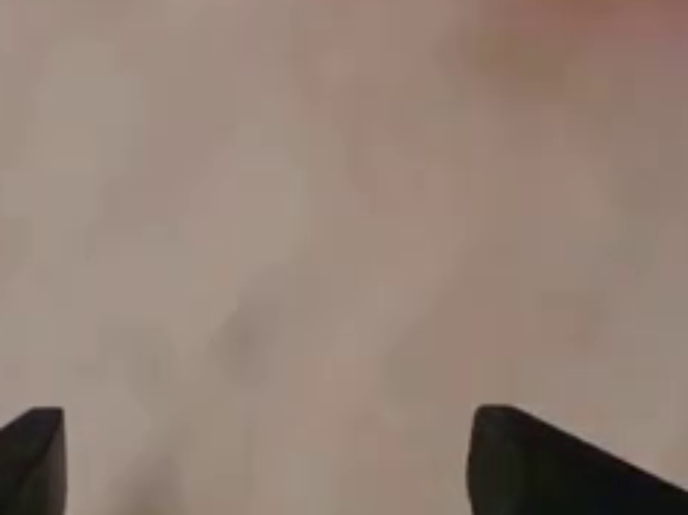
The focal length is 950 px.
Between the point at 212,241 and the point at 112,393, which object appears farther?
the point at 212,241

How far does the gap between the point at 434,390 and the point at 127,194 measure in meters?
0.121

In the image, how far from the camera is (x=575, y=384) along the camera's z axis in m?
0.338

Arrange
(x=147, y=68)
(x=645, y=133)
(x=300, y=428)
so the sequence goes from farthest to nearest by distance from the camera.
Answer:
(x=645, y=133)
(x=147, y=68)
(x=300, y=428)

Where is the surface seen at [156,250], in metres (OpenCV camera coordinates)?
(-0.063, -0.002, 0.312)

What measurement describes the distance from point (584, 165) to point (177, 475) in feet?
0.606

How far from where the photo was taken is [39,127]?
1.030 ft

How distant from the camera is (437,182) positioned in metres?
0.348

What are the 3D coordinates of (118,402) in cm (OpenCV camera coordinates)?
(-7.2, 4.6, 29.4)

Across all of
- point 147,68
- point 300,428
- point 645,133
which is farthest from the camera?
point 645,133

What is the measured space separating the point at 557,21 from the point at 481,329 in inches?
4.98

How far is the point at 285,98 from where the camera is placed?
0.342m

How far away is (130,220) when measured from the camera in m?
0.313

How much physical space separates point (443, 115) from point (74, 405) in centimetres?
16.8

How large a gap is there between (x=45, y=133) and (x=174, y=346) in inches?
3.40

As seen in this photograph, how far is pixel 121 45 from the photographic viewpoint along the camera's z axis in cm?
33.1

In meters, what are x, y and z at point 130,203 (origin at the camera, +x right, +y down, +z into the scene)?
(-0.073, -0.018, 0.314)

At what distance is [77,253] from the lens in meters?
0.305

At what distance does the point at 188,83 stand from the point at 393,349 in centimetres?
11.7

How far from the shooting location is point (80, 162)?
314 mm

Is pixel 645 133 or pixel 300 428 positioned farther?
pixel 645 133

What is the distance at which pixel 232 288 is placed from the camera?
315 millimetres

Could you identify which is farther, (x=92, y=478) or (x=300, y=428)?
(x=300, y=428)
